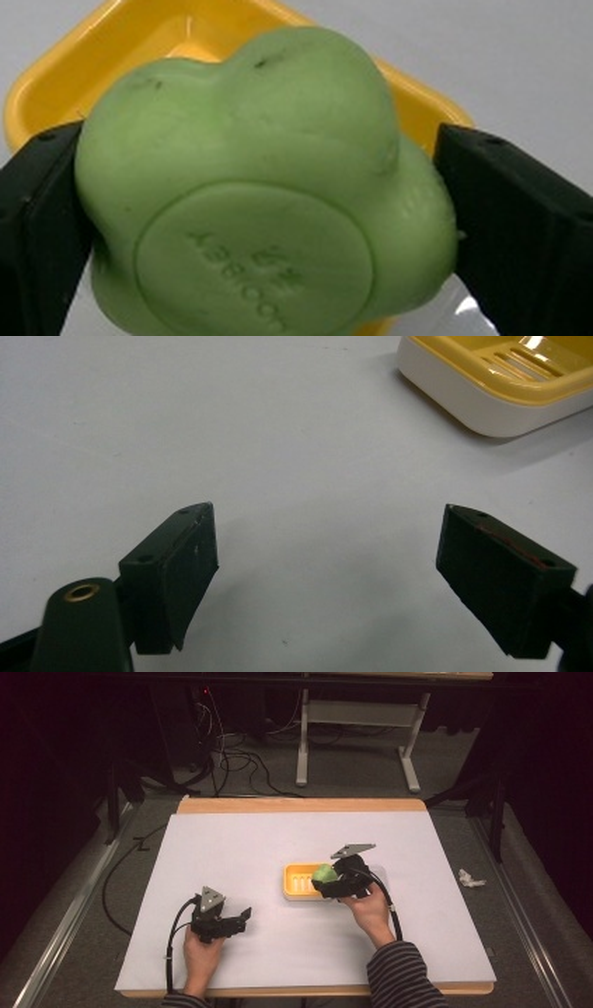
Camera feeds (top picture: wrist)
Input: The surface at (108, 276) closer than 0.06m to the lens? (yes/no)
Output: no
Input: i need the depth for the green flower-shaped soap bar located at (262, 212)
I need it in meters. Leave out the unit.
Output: 0.073
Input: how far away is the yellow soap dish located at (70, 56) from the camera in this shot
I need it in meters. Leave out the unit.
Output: 0.160
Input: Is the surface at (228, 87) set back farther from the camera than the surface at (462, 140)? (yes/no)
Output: no
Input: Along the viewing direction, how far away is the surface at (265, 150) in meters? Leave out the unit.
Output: 0.068
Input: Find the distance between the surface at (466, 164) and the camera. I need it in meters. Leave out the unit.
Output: 0.092
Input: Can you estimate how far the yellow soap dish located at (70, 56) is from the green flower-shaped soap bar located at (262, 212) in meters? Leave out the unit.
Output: 0.119
